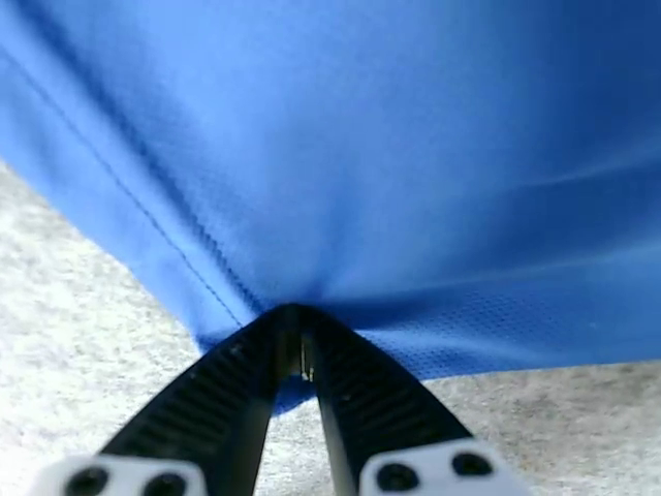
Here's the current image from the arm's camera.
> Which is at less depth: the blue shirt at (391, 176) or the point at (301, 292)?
The blue shirt at (391, 176).
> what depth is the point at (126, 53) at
7.9 cm.
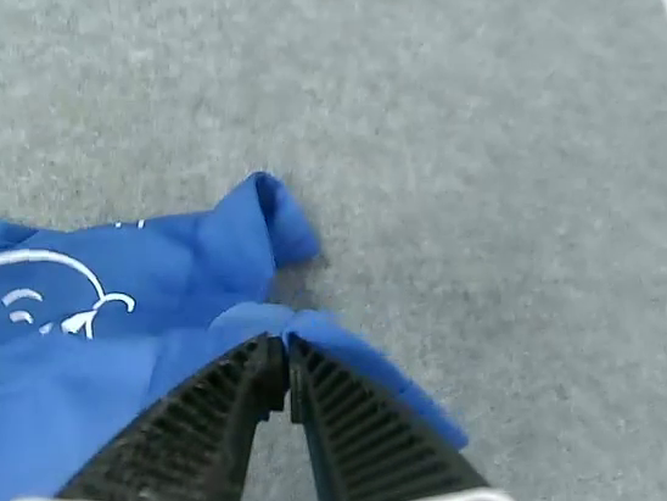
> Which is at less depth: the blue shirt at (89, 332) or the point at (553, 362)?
The blue shirt at (89, 332).
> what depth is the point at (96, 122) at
36.6 cm.
